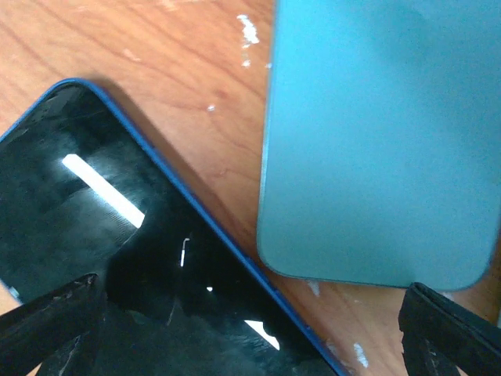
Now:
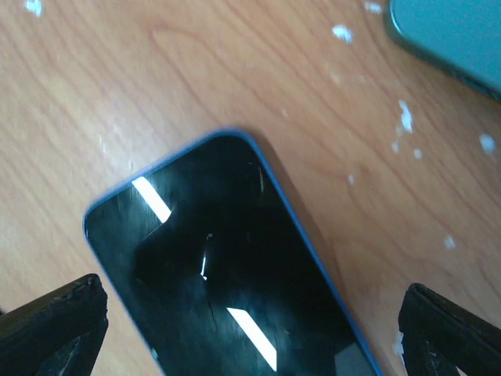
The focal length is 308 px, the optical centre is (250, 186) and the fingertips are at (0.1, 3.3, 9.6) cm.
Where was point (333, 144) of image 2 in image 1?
[184, 75]
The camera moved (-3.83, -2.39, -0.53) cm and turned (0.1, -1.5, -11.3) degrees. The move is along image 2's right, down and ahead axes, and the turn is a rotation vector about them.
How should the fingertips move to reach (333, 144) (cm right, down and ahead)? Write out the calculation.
In image 1: (184, 75)
Lens distortion: small
Without the rotation = (184, 75) rotated by (-0.1, 1.5, 11.3) degrees = (215, 66)
Shift in x = 215 - 333 = -118 px
Pixels from centre = 215 - 250 = -35 px
Depth = (focal length × move right - pixels from centre × move ahead) / shift = (308 × (-3.83) - (-35) × (-0.53)) / (-118) = (-1179.64 - 18.55) / (-118) = -1198.19 / (-118) = 10.2 cm
Right of the camera = (x - centre x) × depth / focal length = (333 - 250) × 10.2 / 308 = 2.7 cm
Down from the camera = (y - centre y) × depth / focal length = (144 - 186) × 10.2 / 308 = -1.4 cm
Offset = (right, down, depth) - fingertips = (2.7, -1.4, 10.2) - (0.1, 3.3, 9.6) = (2.6, -4.7, 0.6) cm
Is that point where the fingertips would close? no
